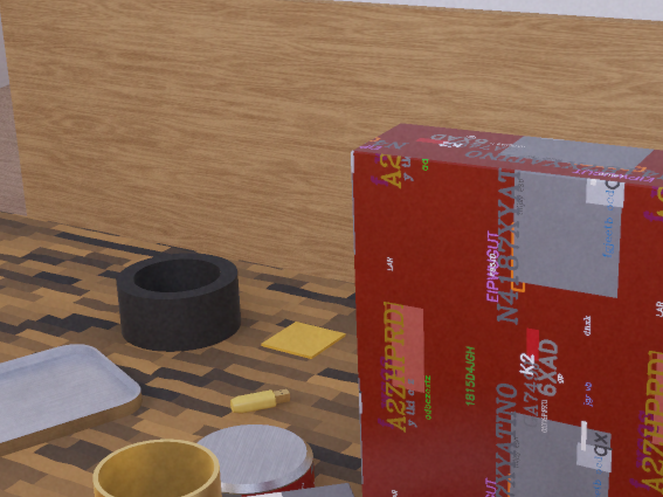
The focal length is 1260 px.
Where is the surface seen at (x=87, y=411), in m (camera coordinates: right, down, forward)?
(-0.186, 0.124, 0.957)

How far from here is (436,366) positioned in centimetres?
63.0

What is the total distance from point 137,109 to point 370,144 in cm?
102.9

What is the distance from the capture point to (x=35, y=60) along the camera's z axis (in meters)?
1.676

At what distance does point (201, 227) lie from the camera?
1.614 meters

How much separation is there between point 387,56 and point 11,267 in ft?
1.522

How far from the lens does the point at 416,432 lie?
2.131 ft

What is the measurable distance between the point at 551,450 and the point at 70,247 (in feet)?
2.590

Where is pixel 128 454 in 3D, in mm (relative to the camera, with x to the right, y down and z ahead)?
(-122, 124, 755)

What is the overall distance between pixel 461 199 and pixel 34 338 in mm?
602

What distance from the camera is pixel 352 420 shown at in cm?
93.6

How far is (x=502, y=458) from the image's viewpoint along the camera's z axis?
2.065ft

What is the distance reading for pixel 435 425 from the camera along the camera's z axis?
2.107 ft

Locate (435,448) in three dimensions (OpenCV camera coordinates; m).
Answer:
(0.053, 0.102, 0.647)

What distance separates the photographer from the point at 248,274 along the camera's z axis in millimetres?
1213

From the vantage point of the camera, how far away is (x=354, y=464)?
87.7 centimetres
